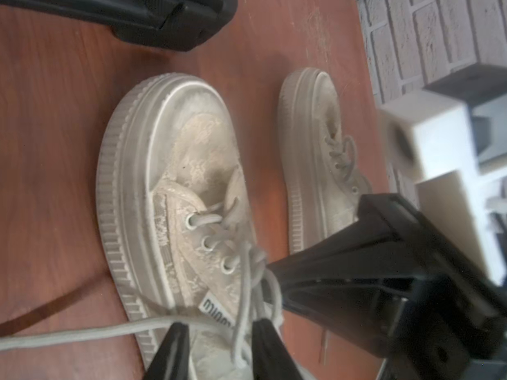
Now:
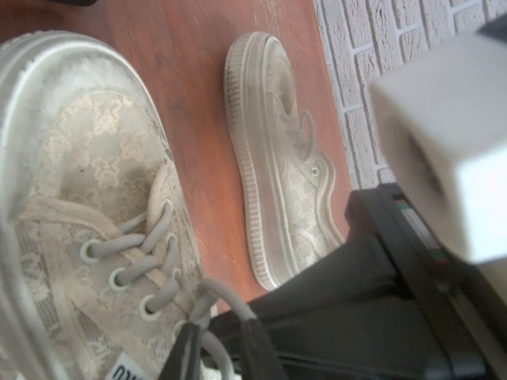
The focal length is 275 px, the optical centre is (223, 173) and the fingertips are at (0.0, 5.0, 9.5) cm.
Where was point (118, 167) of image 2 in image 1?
[205, 167]
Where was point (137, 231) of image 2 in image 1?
[217, 213]
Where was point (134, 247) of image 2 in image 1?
[216, 223]
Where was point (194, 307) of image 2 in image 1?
[255, 271]
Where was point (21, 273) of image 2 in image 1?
[154, 225]
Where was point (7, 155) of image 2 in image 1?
[153, 151]
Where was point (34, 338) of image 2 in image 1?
[157, 269]
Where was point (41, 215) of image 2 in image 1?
[167, 191]
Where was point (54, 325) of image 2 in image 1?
[169, 264]
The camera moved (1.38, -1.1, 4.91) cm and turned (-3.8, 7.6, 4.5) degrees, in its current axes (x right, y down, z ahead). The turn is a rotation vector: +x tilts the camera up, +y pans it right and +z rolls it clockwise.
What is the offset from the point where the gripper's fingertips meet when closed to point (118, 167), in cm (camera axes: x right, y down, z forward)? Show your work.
Match in image 1: (205, 167)
Lens distortion: small
Without the rotation = (205, 167) rotated by (3.8, -7.6, -4.5) degrees = (167, 151)
Shift in x = 167 - 118 = 49 px
Pixels from centre = 167 - 223 = -56 px
Depth = (focal length · move right - pixels from centre · move ahead) / shift = (275 · 1.38 - (-56) · 4.91) / 49 = (379.5 - (-274.96)) / 49 = 654.46 / 49 = 13.4 cm
Right of the camera = (x - centre x) · depth / focal length = (118 - 223) · 13.4 / 275 = -5.1 cm
Down from the camera = (y - centre y) · depth / focal length = (167 - 173) · 13.4 / 275 = -0.3 cm
Offset = (right, down, depth) - fingertips = (-5.1, -0.3, 13.4) - (0.0, 5.0, 9.5) = (-5.1, -5.3, 3.9) cm
Between the fingers? no
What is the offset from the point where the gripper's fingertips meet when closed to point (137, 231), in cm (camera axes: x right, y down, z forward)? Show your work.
Match in image 1: (217, 213)
Lens distortion: small
Without the rotation = (217, 213) rotated by (3.8, -7.6, -4.5) degrees = (183, 197)
Shift in x = 183 - 137 = 46 px
Pixels from centre = 183 - 223 = -40 px
Depth = (focal length · move right - pixels from centre · move ahead) / shift = (275 · 1.38 - (-40) · 4.91) / 46 = (379.5 - (-196.4)) / 46 = 575.9 / 46 = 12.5 cm
Right of the camera ≈ -3.9 cm
Down from the camera ≈ 2.4 cm
Offset = (right, down, depth) - fingertips = (-3.9, 2.4, 12.5) - (0.0, 5.0, 9.5) = (-3.9, -2.6, 3.0) cm
Between the fingers? no
